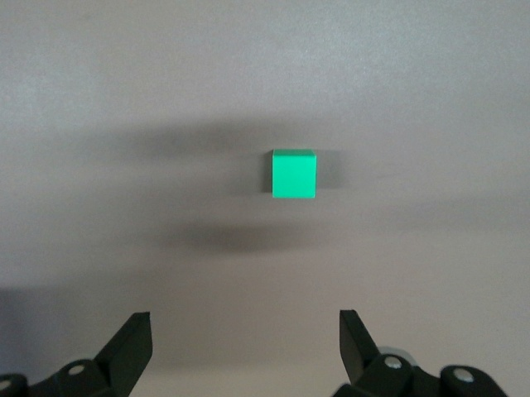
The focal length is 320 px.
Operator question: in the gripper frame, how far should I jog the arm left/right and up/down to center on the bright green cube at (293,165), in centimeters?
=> 3.3 centimeters right; 7.6 centimeters up
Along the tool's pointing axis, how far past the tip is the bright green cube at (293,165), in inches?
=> 4.2 inches
